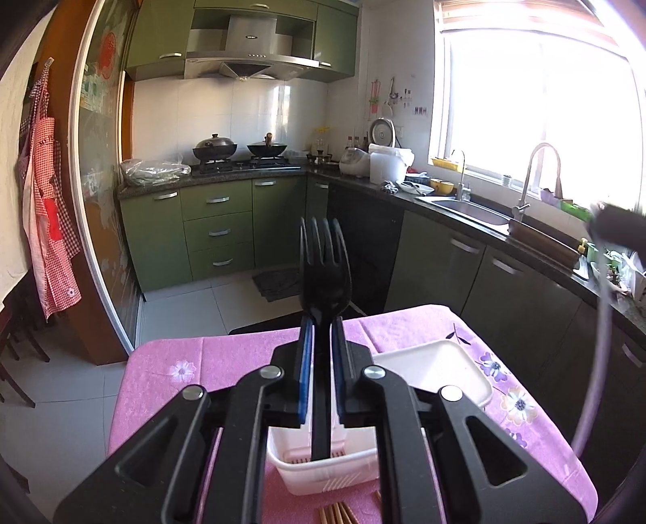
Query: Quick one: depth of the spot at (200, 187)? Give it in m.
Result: 1.350 m
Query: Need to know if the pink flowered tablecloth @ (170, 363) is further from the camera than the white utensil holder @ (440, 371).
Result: Yes
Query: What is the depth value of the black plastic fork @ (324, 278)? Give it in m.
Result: 0.124 m
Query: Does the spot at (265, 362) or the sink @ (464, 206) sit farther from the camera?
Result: The sink @ (464, 206)
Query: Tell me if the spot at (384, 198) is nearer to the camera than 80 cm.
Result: No
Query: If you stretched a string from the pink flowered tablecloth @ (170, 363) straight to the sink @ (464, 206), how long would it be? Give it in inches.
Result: 52.5 in
